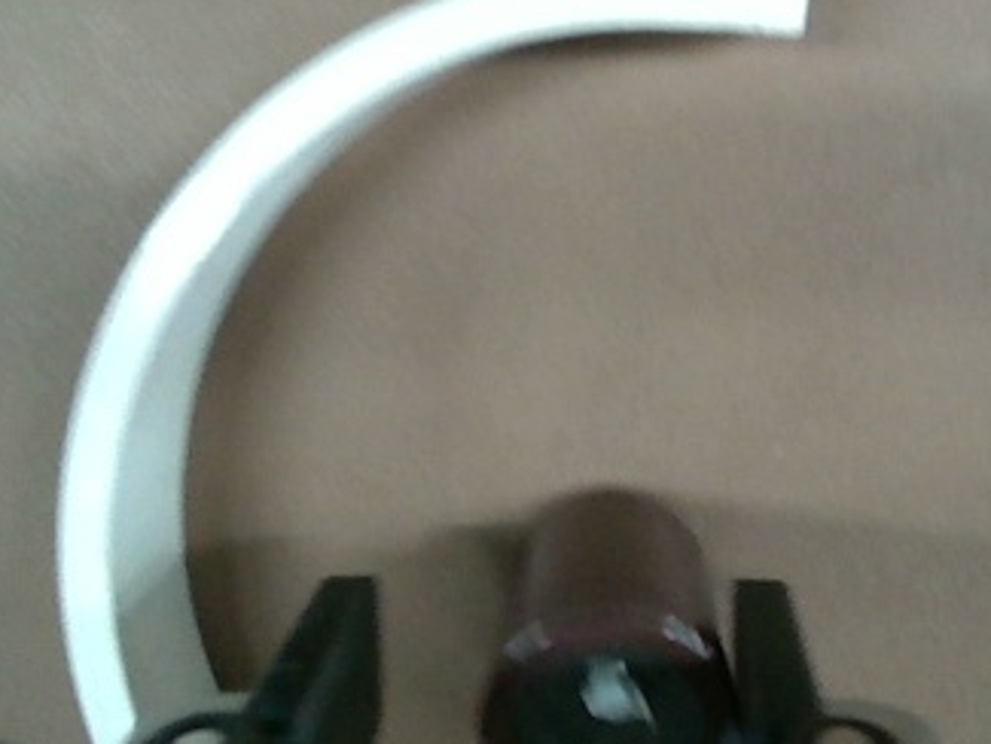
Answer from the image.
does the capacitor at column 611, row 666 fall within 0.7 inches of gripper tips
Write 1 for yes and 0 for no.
0
